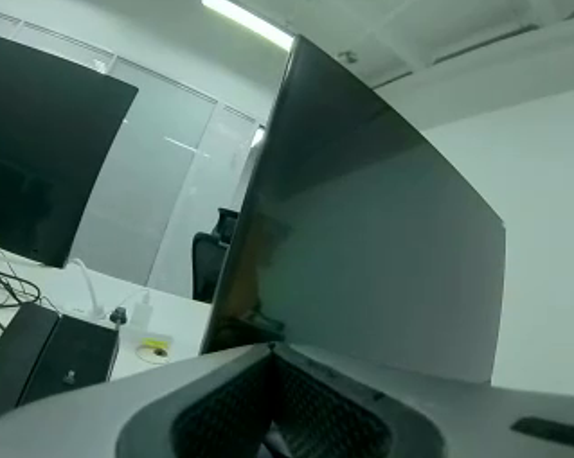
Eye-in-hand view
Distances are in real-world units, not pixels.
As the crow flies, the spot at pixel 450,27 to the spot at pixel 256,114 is 7.5 ft.
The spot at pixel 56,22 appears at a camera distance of 5.8 ft.
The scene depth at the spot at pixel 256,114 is 9.3 ft.
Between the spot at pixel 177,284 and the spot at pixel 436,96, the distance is 10.9 ft.
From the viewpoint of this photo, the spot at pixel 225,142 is 8.8 ft away.
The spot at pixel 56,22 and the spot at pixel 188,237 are 8.9 ft apart.
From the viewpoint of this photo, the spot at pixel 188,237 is 8.4 ft away.
